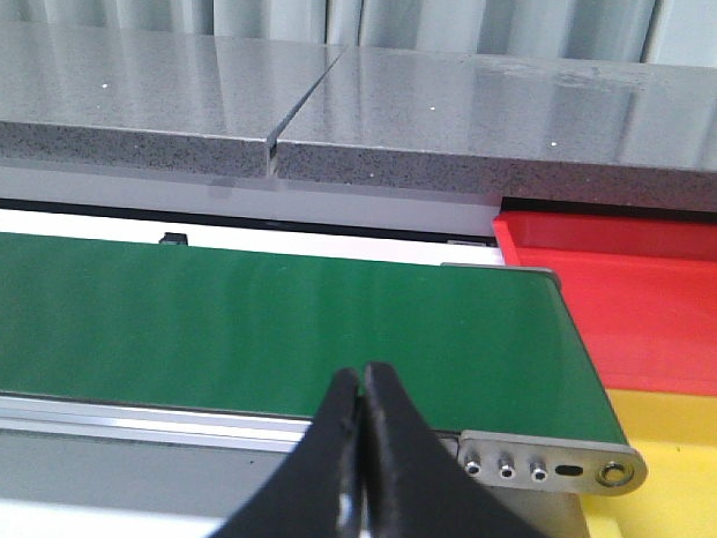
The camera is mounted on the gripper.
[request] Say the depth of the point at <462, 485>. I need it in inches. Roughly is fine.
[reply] 3 in or so.
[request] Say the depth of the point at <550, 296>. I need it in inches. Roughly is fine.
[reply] 14 in or so.
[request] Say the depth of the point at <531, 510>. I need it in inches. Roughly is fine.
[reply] 11 in or so.
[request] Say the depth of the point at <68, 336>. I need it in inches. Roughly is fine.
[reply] 12 in or so.
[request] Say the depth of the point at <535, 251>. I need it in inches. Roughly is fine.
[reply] 22 in or so.
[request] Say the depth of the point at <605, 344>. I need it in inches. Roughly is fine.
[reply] 17 in or so.
